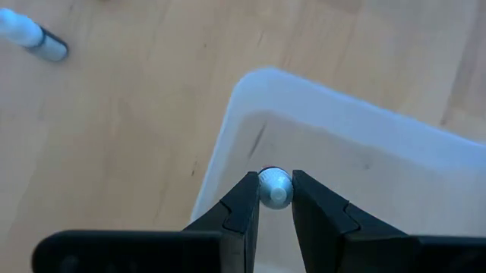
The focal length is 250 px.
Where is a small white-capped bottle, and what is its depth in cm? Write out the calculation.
Location: (20, 30)
Edges: (24, 47), (37, 25)
Span in pixels = sqrt((37 - 24)^2 + (47 - 25)^2) = 26 px
True span: about 1.6 cm
Depth = focal length * true span / span in pixels = 250 * 1.6 / 26 = 15.4 cm
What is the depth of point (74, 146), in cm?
17.6
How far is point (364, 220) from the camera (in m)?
0.063
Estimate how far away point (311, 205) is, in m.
0.076
